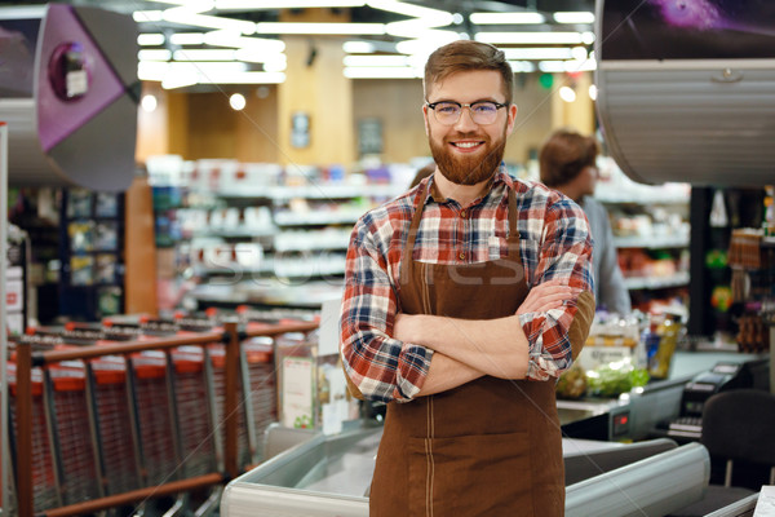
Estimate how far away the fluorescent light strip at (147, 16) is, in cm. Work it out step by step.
Opposite edges: (132, 17), (162, 15)
Actual size ≈ 34.9 cm
Apparent size = √((162 − 132)² + (17 − 15)²) = 30 px
Focal length ≈ 930 px
Depth = focal length × actual size ÷ apparent size = 930 × 34.9 ÷ 30 = 1081.9 cm
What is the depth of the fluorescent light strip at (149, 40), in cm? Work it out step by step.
Opposite edges: (137, 39), (164, 39)
Actual size ≈ 37.2 cm
Apparent size = 164 − 137 = 27 px
Depth = focal length × actual size ÷ apparent size = 930 × 37.2 ÷ 27 = 1281.3 cm
